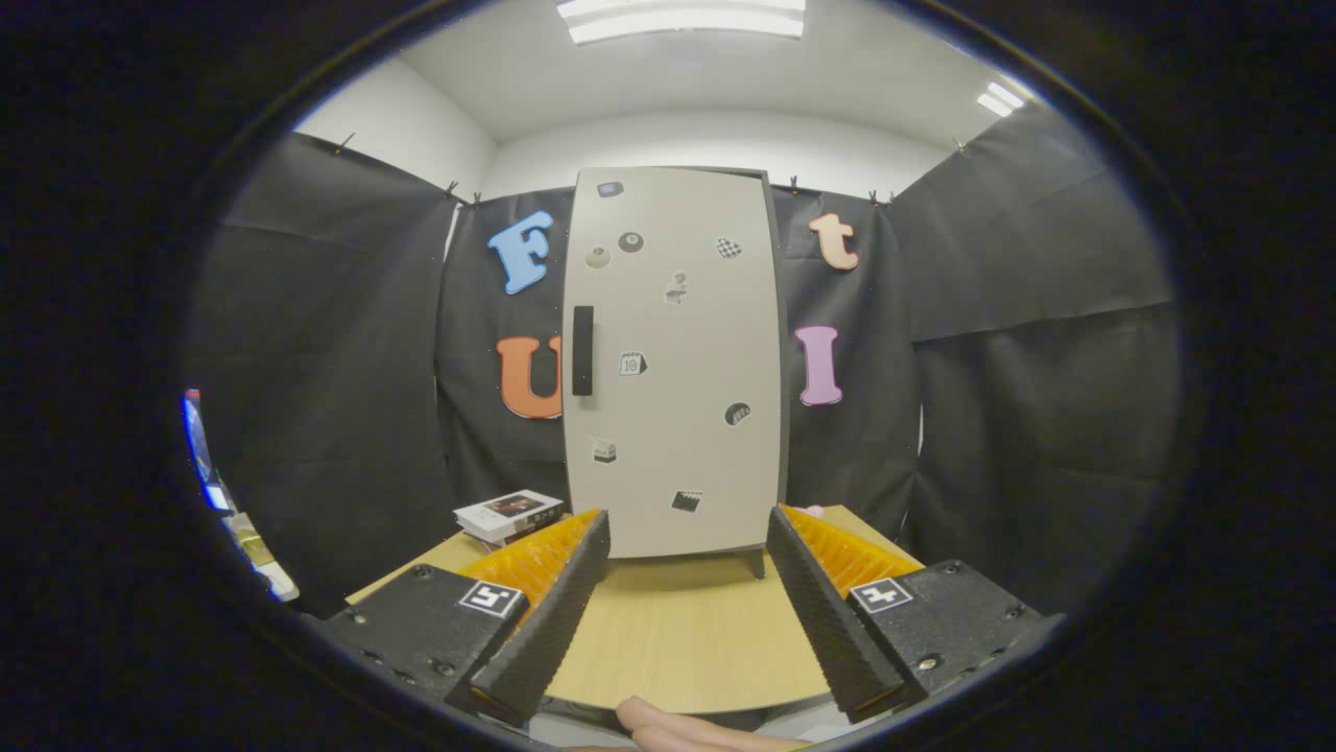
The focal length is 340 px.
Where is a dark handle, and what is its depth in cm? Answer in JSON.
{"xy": [582, 350], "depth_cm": 48.6}
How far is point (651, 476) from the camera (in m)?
0.504
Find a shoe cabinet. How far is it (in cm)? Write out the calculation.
Location: (673, 360)
Opposite edges: (560, 364), (779, 360)
Span in the image = sqrt((779 - 560)**2 + (364 - 360)**2) = 219 px
Actual span ~ 34.6 cm
Distance from the camera = focal length * actual span / span in the image = 340 * 34.6 / 219 = 53.7 cm
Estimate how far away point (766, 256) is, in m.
0.528
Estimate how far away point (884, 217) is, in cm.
105.1
